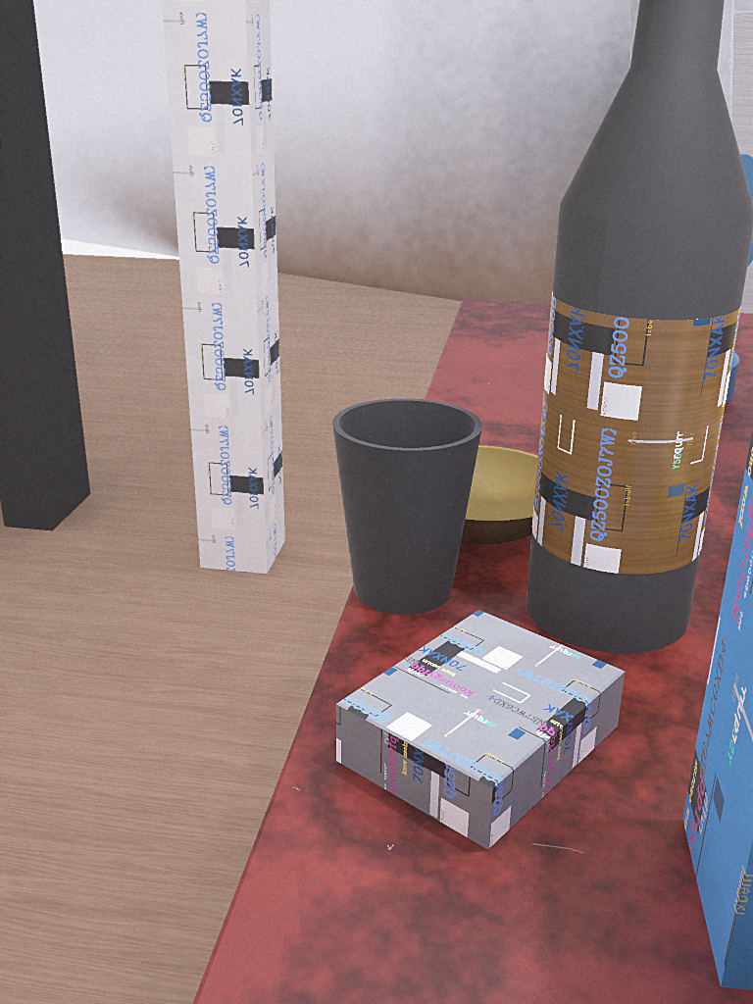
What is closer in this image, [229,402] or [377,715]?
[377,715]

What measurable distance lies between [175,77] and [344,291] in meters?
2.678

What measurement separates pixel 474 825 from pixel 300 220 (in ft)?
14.463

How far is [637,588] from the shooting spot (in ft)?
1.425

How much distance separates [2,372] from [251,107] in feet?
2.584

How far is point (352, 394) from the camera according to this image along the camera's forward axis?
10.188 feet

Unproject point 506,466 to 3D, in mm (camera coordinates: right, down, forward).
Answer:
(76, -21, 593)

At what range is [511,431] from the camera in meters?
0.698

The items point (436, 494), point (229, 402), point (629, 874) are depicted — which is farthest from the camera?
point (229, 402)

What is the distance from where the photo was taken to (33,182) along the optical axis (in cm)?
202.2

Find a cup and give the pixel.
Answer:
[405,498]

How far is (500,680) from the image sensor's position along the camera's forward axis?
1.248 feet

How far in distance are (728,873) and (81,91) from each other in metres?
5.335

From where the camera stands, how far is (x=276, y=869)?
0.330m

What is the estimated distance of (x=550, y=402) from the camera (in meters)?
0.430

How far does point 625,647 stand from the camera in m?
0.447

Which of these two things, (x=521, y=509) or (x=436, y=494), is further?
(x=521, y=509)

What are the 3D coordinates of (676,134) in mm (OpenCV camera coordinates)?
(109, -134, 370)
